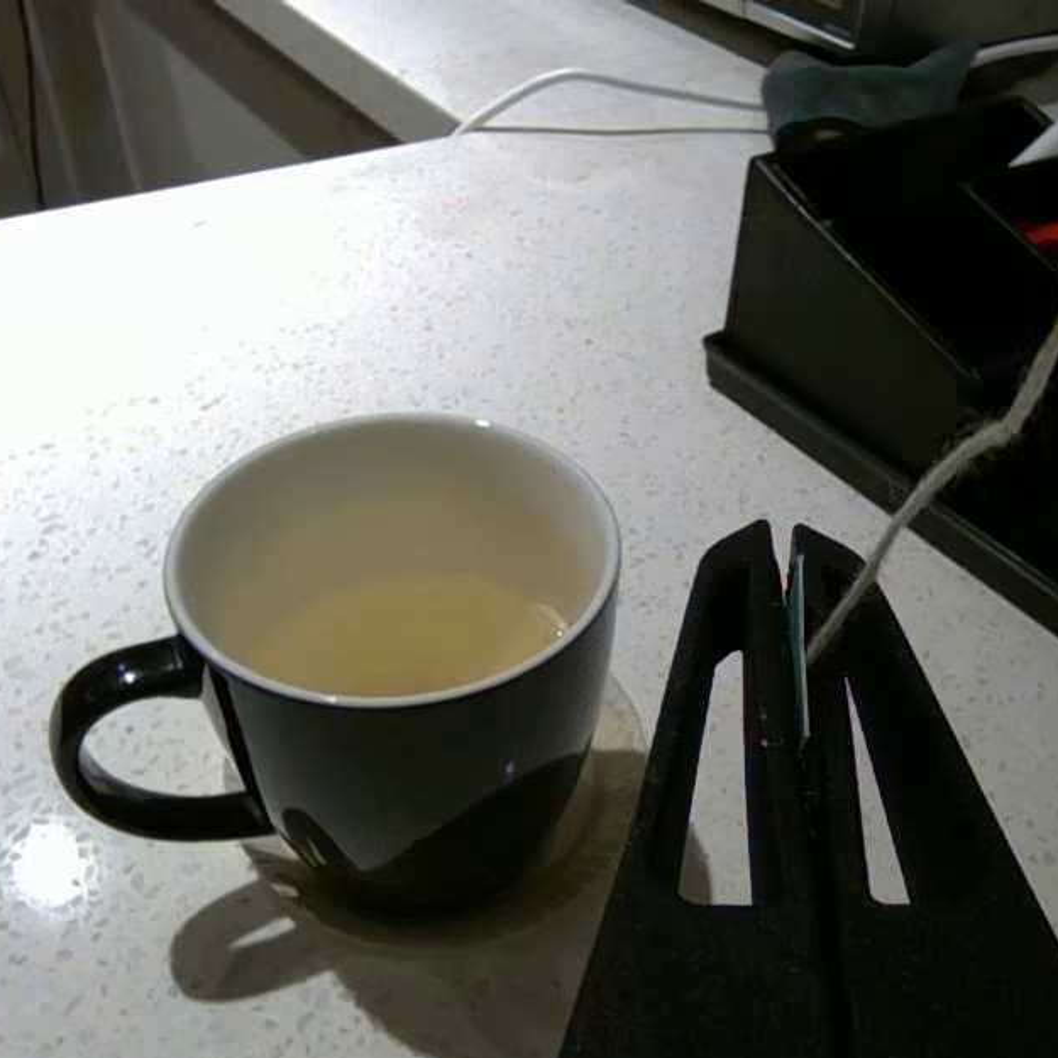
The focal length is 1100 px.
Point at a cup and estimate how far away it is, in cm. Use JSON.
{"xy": [410, 784], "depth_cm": 21.8}
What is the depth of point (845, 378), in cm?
39.5
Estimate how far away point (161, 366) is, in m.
0.425
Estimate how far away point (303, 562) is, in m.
0.252
